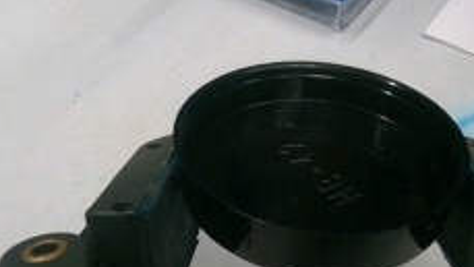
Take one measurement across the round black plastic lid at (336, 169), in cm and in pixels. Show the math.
Physical size ≈ 4.8 cm
Edges: (181, 169), (466, 169)
Size in the image = 466 − 181 = 285 px
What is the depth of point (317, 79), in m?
0.094
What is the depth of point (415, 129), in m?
0.090
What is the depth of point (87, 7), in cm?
21.3
